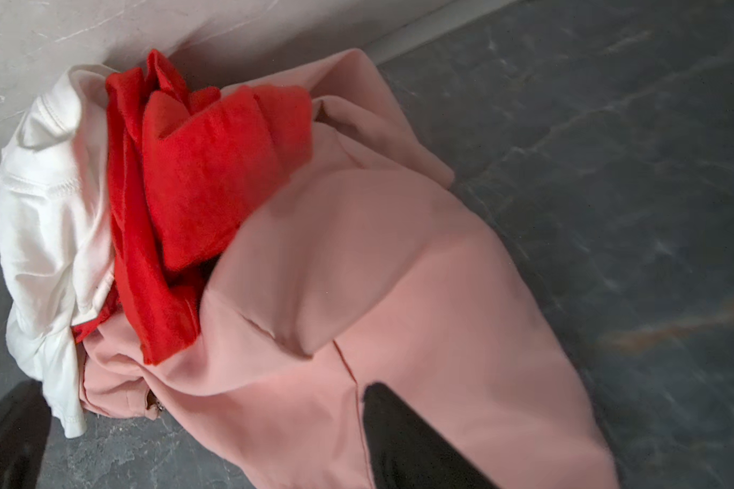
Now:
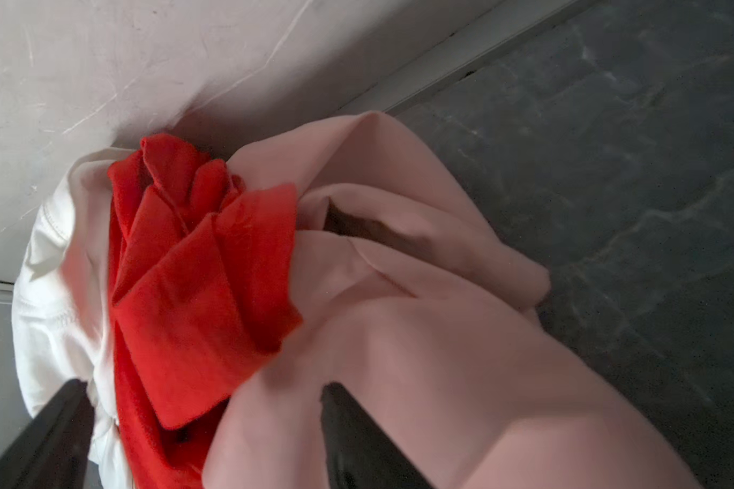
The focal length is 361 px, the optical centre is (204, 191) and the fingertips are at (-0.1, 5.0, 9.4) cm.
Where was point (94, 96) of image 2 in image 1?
[100, 8]
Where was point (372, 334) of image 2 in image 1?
[347, 188]
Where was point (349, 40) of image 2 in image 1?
[331, 10]
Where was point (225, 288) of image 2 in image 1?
[263, 129]
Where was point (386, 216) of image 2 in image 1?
[358, 121]
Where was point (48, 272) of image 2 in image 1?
[58, 144]
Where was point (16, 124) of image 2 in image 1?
[10, 19]
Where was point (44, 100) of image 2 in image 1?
[50, 0]
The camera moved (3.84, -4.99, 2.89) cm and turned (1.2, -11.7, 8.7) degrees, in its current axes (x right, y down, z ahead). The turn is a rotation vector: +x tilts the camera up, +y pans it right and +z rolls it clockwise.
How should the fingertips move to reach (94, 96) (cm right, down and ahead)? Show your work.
Match in image 1: (100, 8)
Lens distortion: small, but non-square pixels can throw off triangulation
Depth ≈ 25.0 cm
Right of the camera ≈ -7.6 cm
Down from the camera ≈ -6.2 cm
From the fingertips = (right, down, depth) - fingertips = (-7.6, -6.2, 25.0) - (-0.1, 5.0, 9.4) = (-7.5, -11.2, 15.6) cm
Between the fingers? no
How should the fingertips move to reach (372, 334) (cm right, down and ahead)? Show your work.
Match in image 1: (347, 188)
Lens distortion: small
Without the rotation = (347, 188) rotated by (-1.2, 11.7, -8.7) degrees = (439, 166)
Disparity in y = 166 - 334 = -168 px
Pixels from centre = 166 - 191 = -25 px
Depth = (focal length * move down - pixels from centre * move ahead) / disparity = (361 * (-4.99) - (-25) * 2.89) / (-168) = (-1801.39 - (-72.25)) / (-168) = -1729.14 / (-168) = 10.3 cm
Right of the camera ≈ 4.8 cm
Down from the camera ≈ 3.8 cm
From the fingertips = (right, down, depth) - fingertips = (4.8, 3.8, 10.3) - (-0.1, 5.0, 9.4) = (4.9, -1.2, 0.9) cm
Between the fingers? maybe
